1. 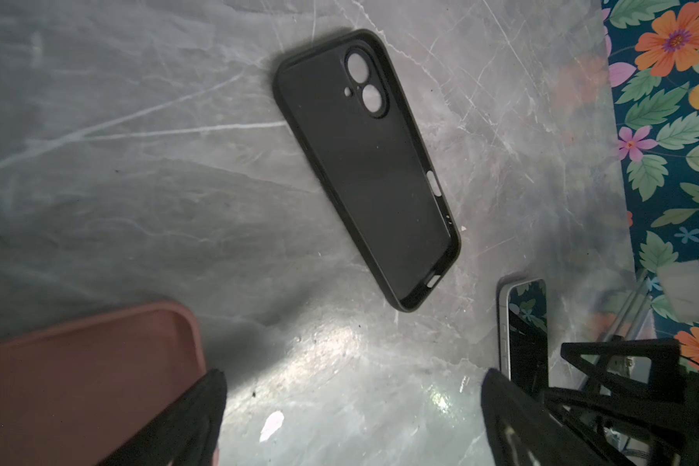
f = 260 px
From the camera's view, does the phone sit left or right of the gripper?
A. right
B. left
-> A.
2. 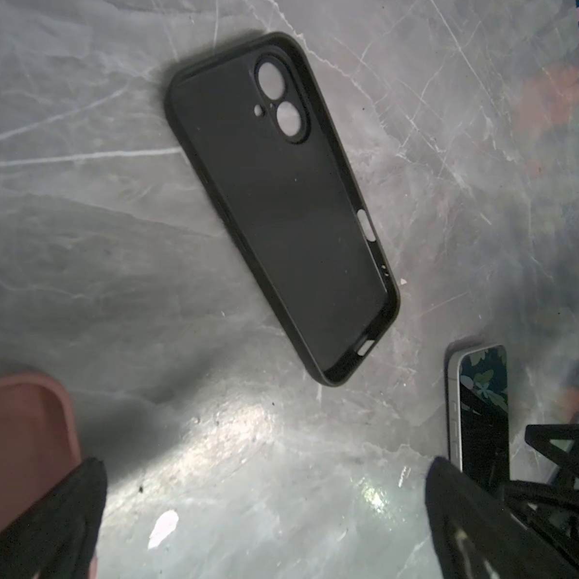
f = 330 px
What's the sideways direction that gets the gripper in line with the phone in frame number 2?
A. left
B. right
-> B.
